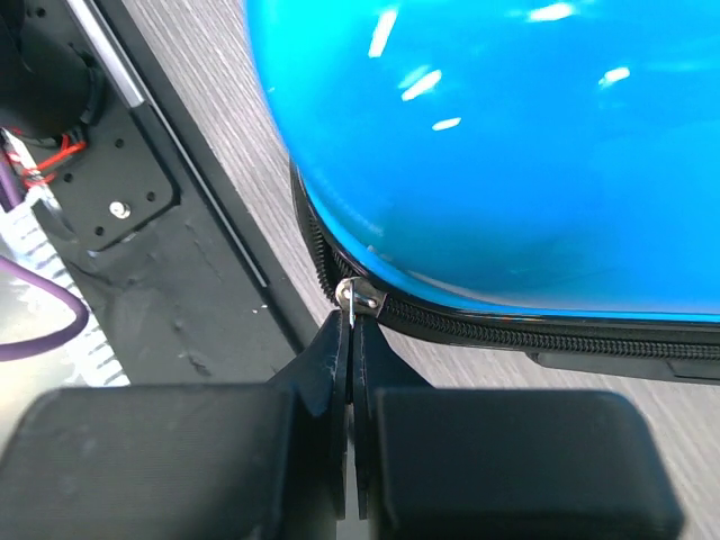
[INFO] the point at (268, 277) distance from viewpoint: 27.8 centimeters
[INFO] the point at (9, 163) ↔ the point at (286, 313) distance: 21.0 centimeters
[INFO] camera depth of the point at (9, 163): 28.8 centimeters
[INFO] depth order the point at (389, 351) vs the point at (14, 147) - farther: the point at (14, 147)
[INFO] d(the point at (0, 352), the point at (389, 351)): 29.2 centimeters
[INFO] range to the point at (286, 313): 27.7 centimeters
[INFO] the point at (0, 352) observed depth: 27.7 centimeters
